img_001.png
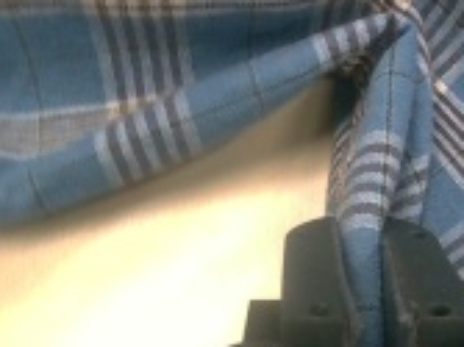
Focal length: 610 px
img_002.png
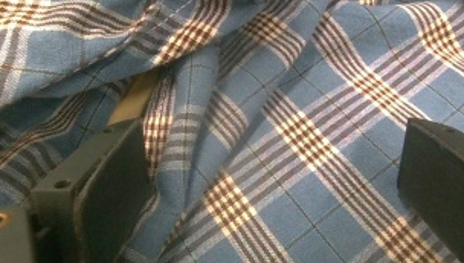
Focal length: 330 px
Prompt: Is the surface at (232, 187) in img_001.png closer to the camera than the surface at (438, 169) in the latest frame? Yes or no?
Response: no

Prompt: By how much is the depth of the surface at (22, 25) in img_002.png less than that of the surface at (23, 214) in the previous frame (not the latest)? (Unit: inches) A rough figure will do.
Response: 1 inch

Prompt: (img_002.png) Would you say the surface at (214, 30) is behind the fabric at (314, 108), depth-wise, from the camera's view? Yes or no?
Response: no

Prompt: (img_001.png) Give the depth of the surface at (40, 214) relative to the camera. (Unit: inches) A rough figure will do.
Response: 4 inches

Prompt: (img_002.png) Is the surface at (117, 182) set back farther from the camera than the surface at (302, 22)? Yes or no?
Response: no

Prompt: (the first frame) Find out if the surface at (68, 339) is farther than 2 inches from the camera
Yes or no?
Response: yes

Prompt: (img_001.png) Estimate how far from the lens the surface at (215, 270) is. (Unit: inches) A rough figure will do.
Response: 4 inches

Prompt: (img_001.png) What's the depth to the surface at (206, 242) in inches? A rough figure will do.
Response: 4 inches

